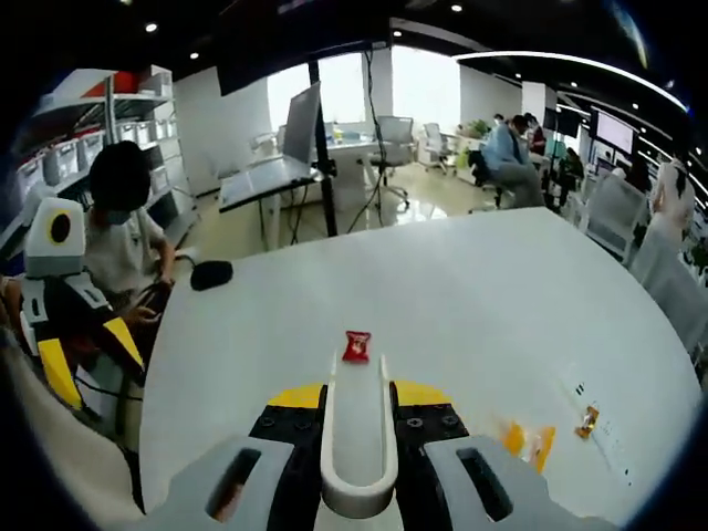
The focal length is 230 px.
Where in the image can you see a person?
(116,238)

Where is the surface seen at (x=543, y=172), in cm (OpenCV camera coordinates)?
(282.7, -155.4, 248.7)

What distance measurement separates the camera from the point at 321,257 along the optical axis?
1.462ft

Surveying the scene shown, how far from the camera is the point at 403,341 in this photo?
290 millimetres

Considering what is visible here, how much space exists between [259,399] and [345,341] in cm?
13.3

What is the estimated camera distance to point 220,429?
0.619 feet

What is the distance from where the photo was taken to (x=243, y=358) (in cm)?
27.0

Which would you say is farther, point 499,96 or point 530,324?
point 499,96

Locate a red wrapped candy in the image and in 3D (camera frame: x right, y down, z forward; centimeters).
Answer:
[356,346], at (-0.2, 8.8, 27.2)

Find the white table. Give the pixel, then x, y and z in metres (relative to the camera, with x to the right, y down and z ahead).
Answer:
(465, 299), at (0.168, 0.040, 0.341)

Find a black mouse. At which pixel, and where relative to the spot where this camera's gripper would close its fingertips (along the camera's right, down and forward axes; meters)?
(210, 272), offset (-0.295, -0.057, 0.259)

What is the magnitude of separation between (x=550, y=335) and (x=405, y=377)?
24.4cm

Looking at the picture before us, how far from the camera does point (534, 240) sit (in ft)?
1.578

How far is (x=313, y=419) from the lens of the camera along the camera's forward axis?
0.068 meters

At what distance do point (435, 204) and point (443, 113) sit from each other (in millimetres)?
2943

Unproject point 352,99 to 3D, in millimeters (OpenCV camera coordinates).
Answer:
(-112, -3150, 3365)

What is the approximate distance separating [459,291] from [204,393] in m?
0.404

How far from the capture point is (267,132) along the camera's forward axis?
128.08 inches

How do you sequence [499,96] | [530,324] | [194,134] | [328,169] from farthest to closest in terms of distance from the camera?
[499,96] → [194,134] → [328,169] → [530,324]

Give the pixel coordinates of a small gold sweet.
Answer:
(587, 422)

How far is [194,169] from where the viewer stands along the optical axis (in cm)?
313.3

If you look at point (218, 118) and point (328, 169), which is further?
point (218, 118)
